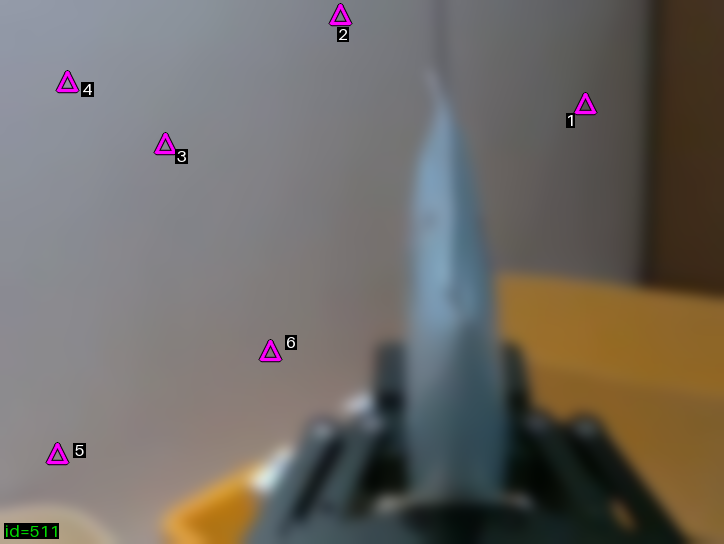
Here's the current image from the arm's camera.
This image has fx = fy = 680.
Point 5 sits 429 mm from the camera.
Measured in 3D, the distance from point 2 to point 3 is 180 mm.
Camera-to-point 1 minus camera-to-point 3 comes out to 349 mm.
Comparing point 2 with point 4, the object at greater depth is point 2.
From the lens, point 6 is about 526 mm away.
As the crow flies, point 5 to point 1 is 658 mm.
